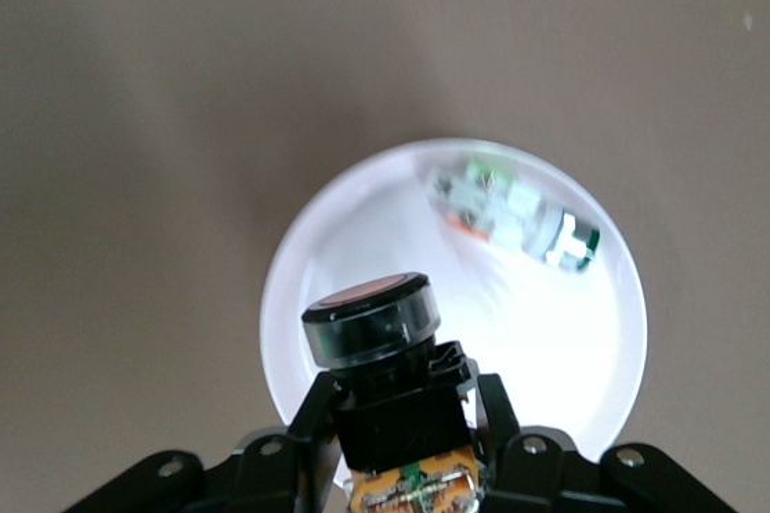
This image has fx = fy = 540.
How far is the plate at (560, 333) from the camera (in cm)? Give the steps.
Real span ≈ 18.0 cm
Edge pixels: (271, 268), (645, 313)
Span in pixels = √((645 − 271)² + (313 − 268)²) = 377 px
Depth = focal length × real span ÷ span in pixels = 540 × 18.0 ÷ 377 = 25.8 cm
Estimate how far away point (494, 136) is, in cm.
27.0
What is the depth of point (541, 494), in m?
0.094
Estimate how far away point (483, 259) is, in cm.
26.9
